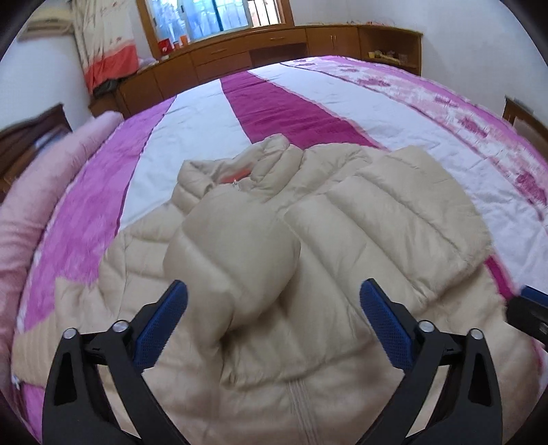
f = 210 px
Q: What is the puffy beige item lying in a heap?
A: A jacket
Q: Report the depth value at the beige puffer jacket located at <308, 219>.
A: 184 mm
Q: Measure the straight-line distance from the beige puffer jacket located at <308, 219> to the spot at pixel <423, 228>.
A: 108 mm
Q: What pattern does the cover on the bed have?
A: Purple and white stripes
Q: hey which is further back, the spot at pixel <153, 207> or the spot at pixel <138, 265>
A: the spot at pixel <153, 207>
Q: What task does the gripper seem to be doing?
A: Handling or folding clothing on a bed
